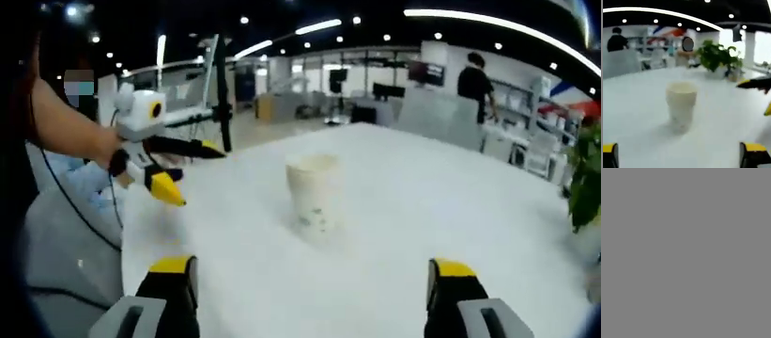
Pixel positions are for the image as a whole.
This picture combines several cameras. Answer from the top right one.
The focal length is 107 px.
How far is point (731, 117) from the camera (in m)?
0.323
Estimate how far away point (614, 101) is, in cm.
42.6
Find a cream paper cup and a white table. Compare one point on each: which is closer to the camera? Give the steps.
Cream paper cup: at (680, 103), depth: about 22.4 cm
White table: at (629, 106), depth: about 39.3 cm
Compare the depths: 22.4 < 39.3
Closer: cream paper cup
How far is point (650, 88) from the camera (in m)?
0.572
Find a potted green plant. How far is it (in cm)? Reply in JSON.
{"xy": [720, 58], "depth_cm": 68.9}
